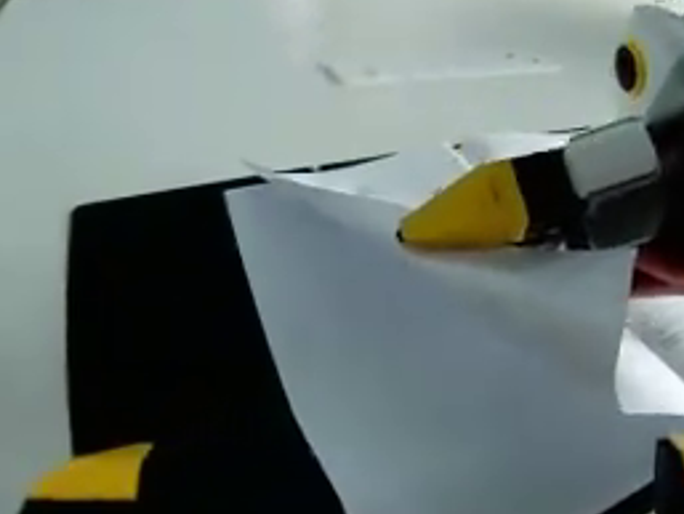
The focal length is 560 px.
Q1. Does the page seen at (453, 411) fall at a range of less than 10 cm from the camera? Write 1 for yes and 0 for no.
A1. 0

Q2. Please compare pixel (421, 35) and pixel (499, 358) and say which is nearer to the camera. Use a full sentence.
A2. Between pixel (421, 35) and pixel (499, 358), the one closer to the camera is pixel (499, 358).

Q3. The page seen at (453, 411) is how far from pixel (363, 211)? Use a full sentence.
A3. In the real scene, pixel (363, 211) and the page seen at (453, 411) are separated by 15.9 cm, point to point.

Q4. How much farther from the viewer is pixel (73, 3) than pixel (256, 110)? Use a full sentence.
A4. Along the depth axis, pixel (73, 3) lies beyond pixel (256, 110) by 28.3 cm.

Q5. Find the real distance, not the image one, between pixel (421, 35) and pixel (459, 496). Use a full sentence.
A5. The distance from pixel (421, 35) to pixel (459, 496) is 60.2 cm.

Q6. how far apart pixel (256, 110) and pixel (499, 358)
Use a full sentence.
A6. The vector from pixel (256, 110) to pixel (499, 358) has a length of 32.2 cm.

